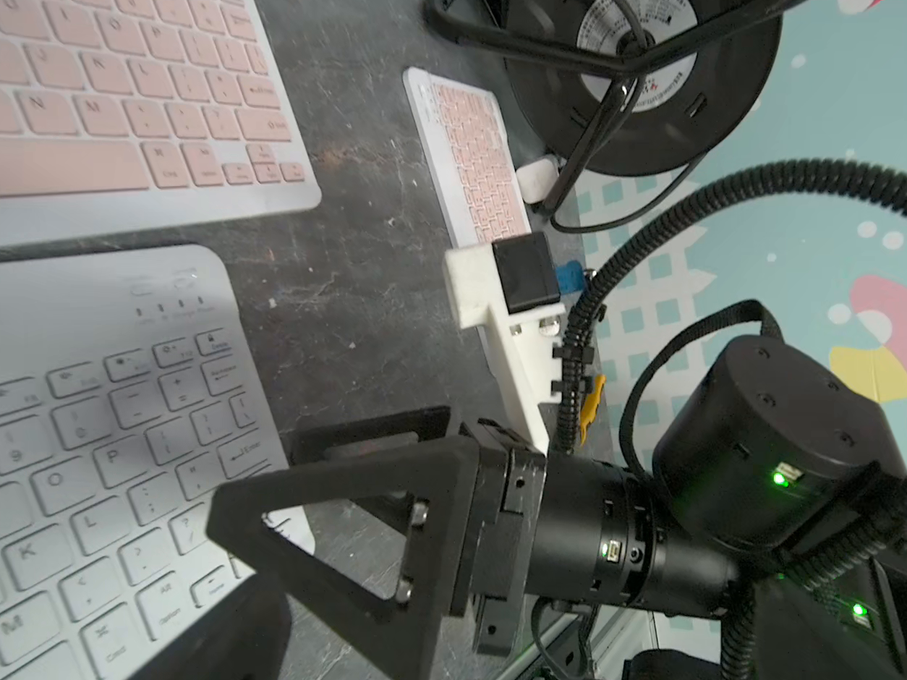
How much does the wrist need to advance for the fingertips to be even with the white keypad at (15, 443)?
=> 64 millimetres
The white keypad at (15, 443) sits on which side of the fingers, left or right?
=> left
